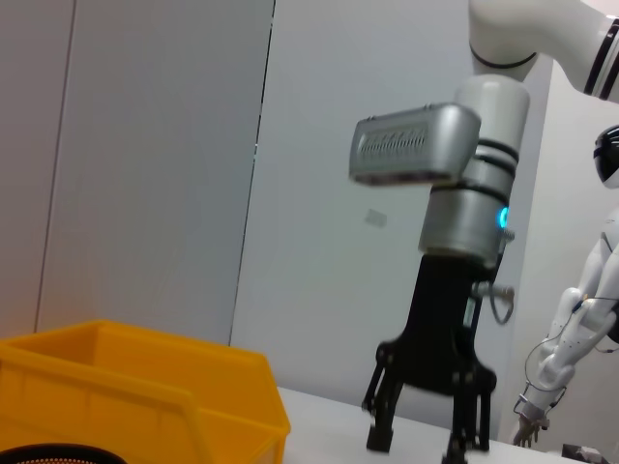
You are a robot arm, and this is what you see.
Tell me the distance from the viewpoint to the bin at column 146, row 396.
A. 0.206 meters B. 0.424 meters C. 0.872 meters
B
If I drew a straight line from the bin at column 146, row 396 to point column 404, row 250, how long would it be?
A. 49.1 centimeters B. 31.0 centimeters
A
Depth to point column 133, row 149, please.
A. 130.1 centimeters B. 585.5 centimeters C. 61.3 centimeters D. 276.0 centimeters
C
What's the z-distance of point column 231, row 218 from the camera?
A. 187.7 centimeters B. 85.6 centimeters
B
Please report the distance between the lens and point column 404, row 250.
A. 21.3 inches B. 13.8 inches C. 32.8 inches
C
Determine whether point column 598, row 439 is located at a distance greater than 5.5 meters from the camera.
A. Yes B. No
B
